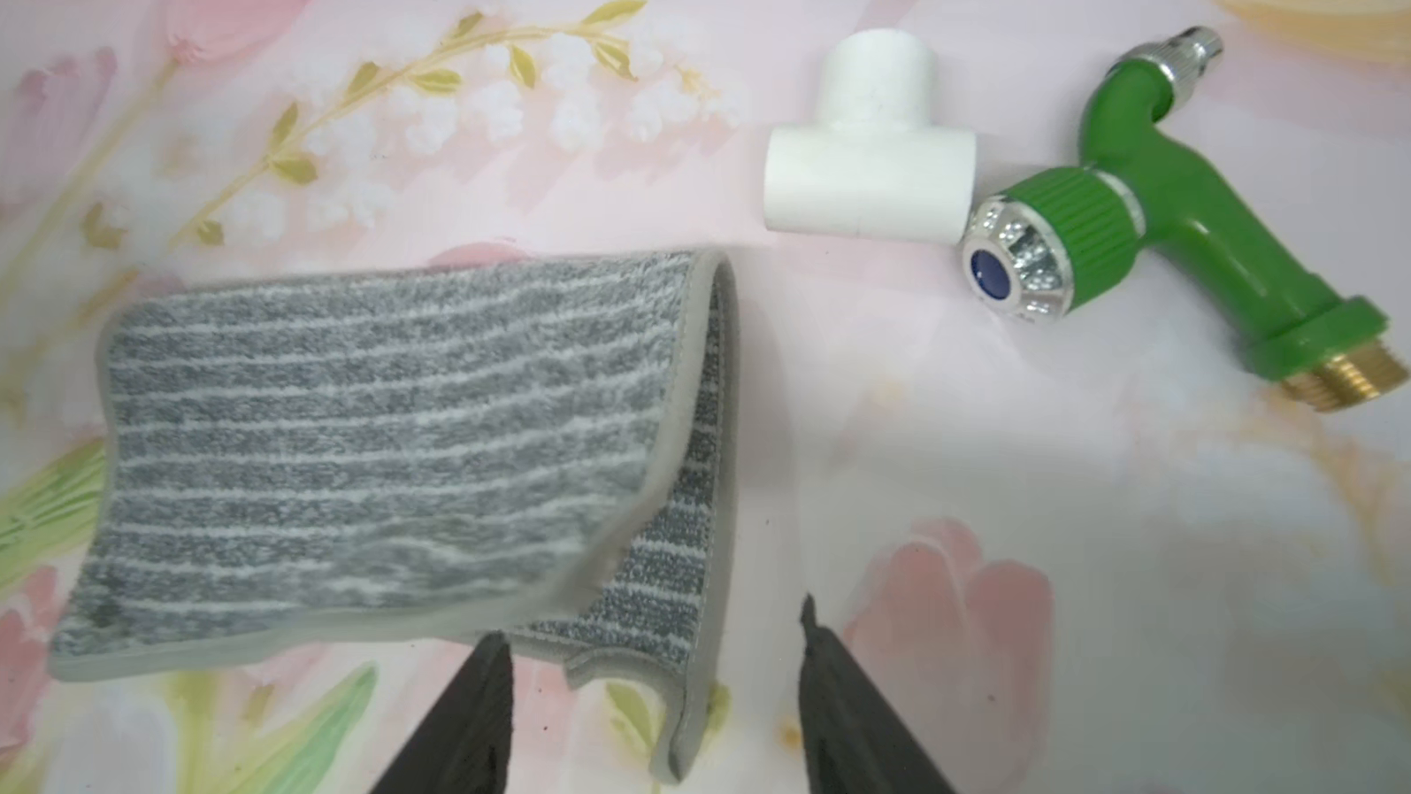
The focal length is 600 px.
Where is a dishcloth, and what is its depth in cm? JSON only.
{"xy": [396, 454], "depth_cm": 21.7}
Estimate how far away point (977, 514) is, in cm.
17.6
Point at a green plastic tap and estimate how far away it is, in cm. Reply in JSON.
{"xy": [1057, 236], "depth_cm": 15.8}
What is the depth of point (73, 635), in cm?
22.0
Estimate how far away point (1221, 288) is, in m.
0.166
